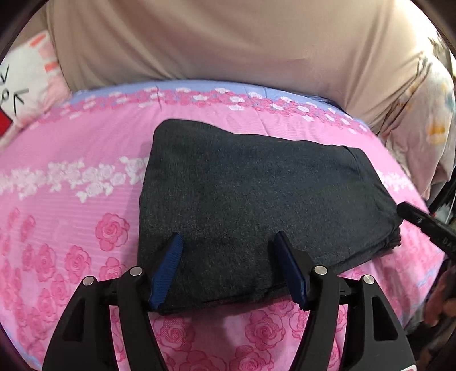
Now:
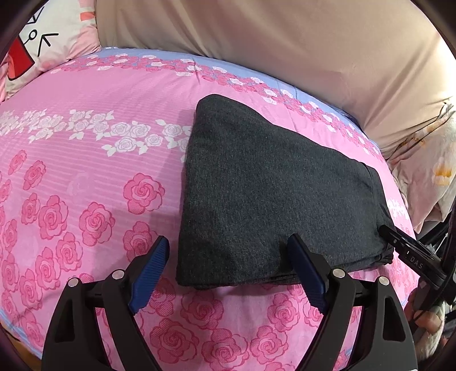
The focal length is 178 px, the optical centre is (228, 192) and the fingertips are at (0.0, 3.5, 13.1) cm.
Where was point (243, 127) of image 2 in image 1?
[194, 146]
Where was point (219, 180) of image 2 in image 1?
[170, 210]
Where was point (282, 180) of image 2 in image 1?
[238, 192]
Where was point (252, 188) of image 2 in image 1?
[205, 209]
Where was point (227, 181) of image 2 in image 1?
[179, 208]
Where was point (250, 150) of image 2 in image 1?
[204, 169]
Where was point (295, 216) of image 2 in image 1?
[253, 229]
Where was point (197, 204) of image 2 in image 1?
[149, 237]
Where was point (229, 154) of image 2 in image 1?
[180, 180]
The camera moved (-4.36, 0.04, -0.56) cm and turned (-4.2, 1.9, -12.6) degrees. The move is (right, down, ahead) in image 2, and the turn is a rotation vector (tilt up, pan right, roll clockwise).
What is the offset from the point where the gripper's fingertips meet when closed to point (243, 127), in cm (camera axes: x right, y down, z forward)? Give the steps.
Match in image 1: (194, 146)
Lens distortion: small
Corrected for the turn = (194, 146) rotated by (4.2, -1.9, 12.6) degrees = (200, 124)
Parallax in x = 200 − 243 = -43 px
Pixels from centre = 200 − 228 = -28 px
Depth = (focal length × move right − pixels from centre × move ahead) / parallax = (178 × (-4.36) − (-28) × (-0.56)) / (-43) = (-776.08 − 15.68) / (-43) = -791.76 / (-43) = 18.4 cm
Right of the camera ≈ 1.7 cm
Down from the camera ≈ -7.1 cm
From the fingertips = (right, down, depth) − fingertips = (1.7, -7.1, 18.4) − (0.0, 3.5, 13.1) = (1.7, -10.6, 5.3) cm
Between the fingers? no
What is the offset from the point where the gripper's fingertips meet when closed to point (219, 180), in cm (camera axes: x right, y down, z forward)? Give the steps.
Match in image 1: (170, 210)
Lens distortion: small
Corrected for the turn = (170, 210) rotated by (4.2, -1.9, 12.6) degrees = (162, 183)
Parallax in x = 162 − 219 = -57 px
Pixels from centre = 162 − 228 = -66 px
Depth = (focal length × move right − pixels from centre × move ahead) / parallax = (178 × (-4.36) − (-66) × (-0.56)) / (-57) = (-776.08 − 36.96) / (-57) = -813.04 / (-57) = 14.3 cm
Right of the camera = (x − centre x) × depth / focal length = (219 − 228) × 14.3 / 178 = -0.7 cm
Down from the camera = (y − centre y) × depth / focal length = (180 − 192) × 14.3 / 178 = -1.0 cm
From the fingertips = (right, down, depth) − fingertips = (-0.7, -1.0, 14.3) − (0.0, 3.5, 13.1) = (-0.7, -4.5, 1.2) cm
Between the fingers? no
